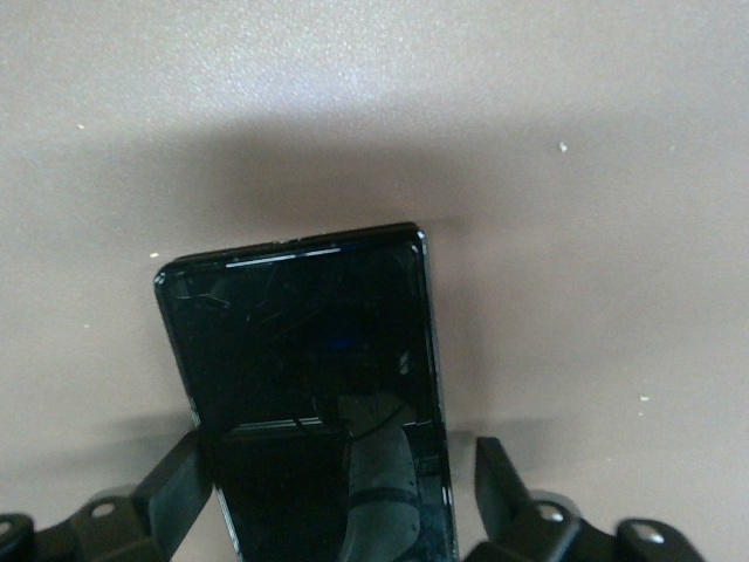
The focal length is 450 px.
Question: Gripper-to-black phone located at (306, 341) alignment offset, please. Report lengths in cm.
Answer: Left: 0.9 centimeters, then up: 4.9 centimeters.

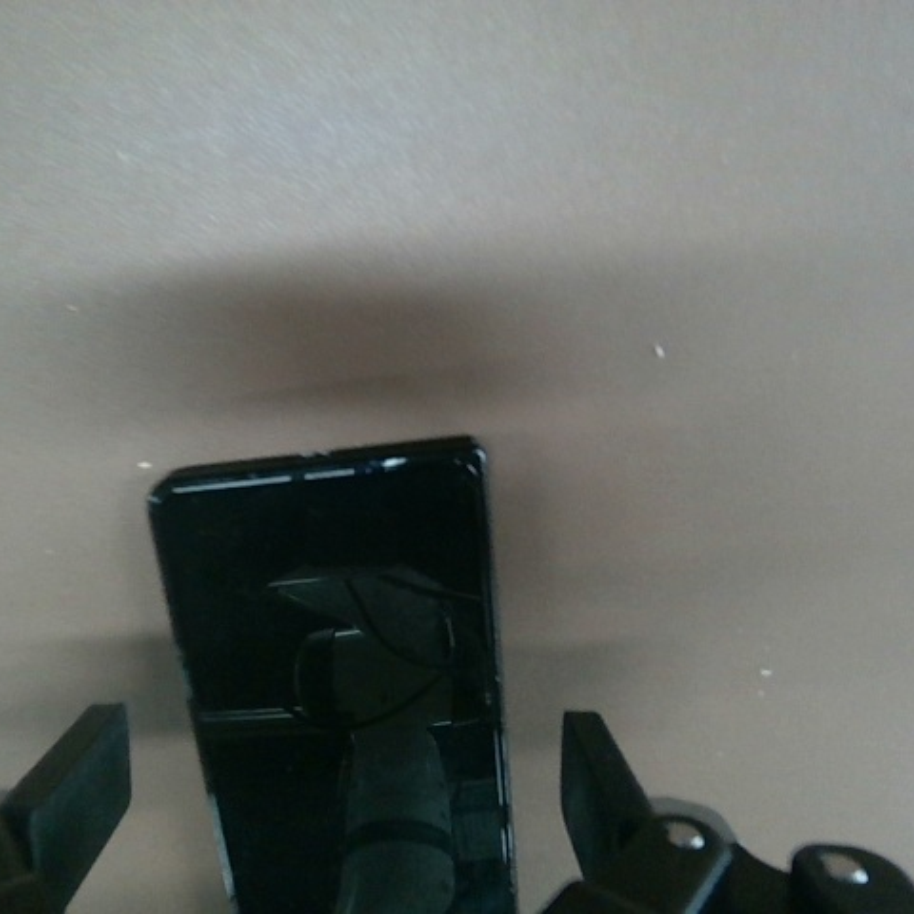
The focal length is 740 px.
Question: Gripper-to-phone located at (328, 612) alignment offset, please. Report lengths in cm.
Answer: Left: 0.5 centimeters, then up: 2.7 centimeters.

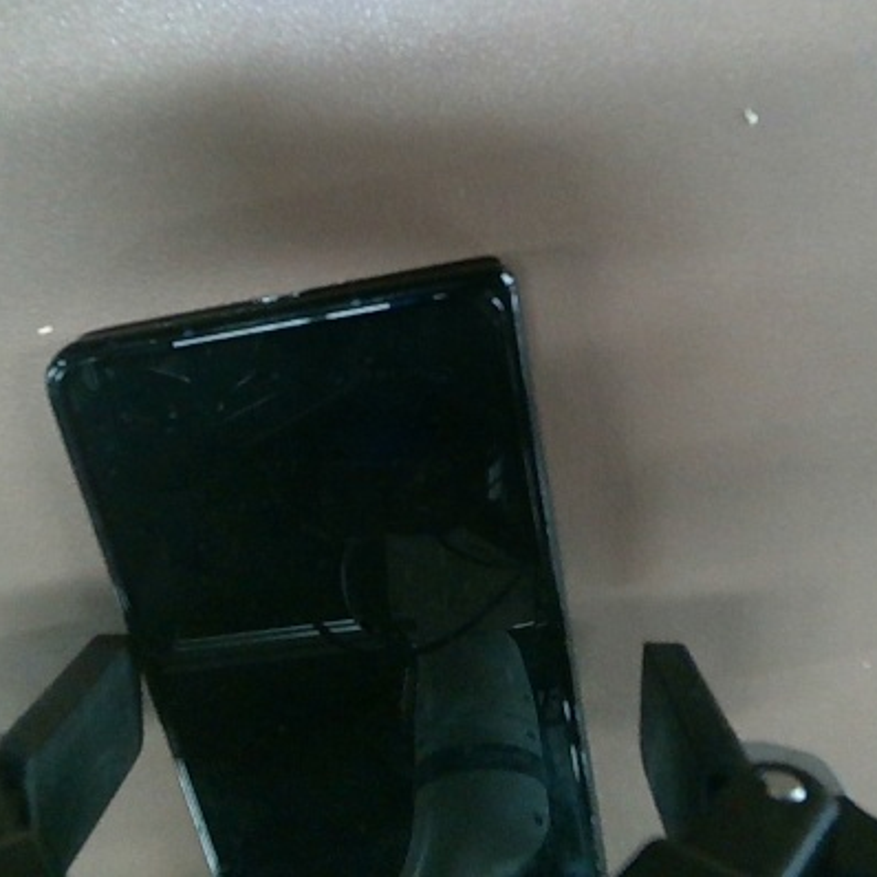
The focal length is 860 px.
Question: Gripper-to-slim black glossy phone located at (331, 547) alignment offset, please. Report lengths in cm.
Answer: Left: 0.9 centimeters, then up: 3.2 centimeters.

